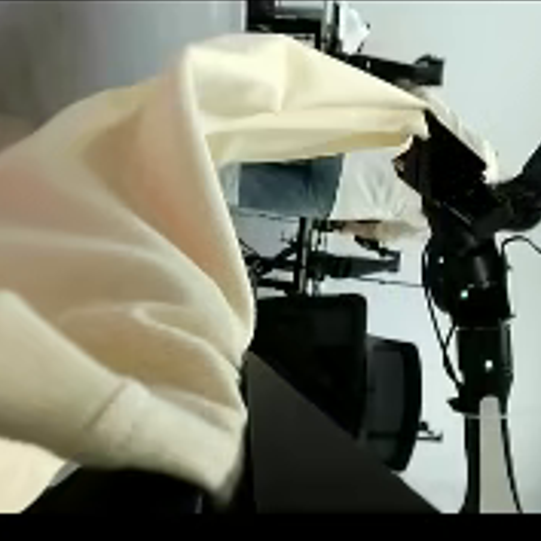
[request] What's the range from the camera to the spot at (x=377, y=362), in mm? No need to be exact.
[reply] 1760
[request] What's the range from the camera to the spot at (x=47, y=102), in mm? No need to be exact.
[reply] 498
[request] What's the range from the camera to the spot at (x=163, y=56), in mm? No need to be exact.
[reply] 747
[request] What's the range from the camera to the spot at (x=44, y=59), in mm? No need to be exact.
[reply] 487
